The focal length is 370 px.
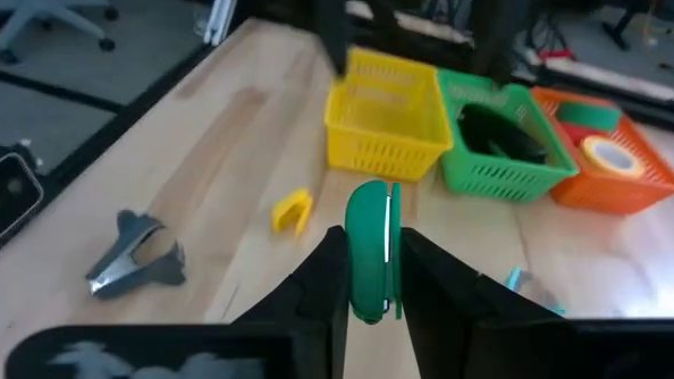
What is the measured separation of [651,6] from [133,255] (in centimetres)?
527.3

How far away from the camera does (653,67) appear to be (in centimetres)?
318.8

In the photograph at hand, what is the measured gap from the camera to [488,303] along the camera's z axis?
2.53 inches

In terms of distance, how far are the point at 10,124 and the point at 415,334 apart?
6.171 feet

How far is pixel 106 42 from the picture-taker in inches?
75.81

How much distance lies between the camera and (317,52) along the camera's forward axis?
0.50m

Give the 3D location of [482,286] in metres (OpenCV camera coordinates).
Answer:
(0.028, 0.019, 0.070)

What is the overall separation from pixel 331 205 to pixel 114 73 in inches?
74.47

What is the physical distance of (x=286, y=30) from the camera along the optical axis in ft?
1.76

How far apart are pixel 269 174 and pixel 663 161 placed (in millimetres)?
386

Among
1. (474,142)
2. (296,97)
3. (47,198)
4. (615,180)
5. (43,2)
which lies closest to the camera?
(47,198)

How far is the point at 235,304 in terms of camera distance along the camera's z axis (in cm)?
24.1

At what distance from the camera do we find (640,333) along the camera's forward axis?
0.04 m

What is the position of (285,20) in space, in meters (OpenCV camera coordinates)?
(-0.076, -0.250, 0.545)

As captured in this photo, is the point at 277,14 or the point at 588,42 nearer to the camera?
the point at 277,14

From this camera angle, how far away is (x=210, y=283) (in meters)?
0.25

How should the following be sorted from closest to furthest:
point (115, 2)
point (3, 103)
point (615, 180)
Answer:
point (615, 180) < point (3, 103) < point (115, 2)

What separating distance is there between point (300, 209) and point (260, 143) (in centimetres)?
9.6

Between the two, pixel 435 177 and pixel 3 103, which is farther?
pixel 3 103

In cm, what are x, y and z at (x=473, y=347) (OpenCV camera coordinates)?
(2.3, 2.6, 6.0)

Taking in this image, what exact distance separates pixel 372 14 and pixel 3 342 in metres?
0.53

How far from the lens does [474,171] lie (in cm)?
32.7

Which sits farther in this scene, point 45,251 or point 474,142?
point 474,142
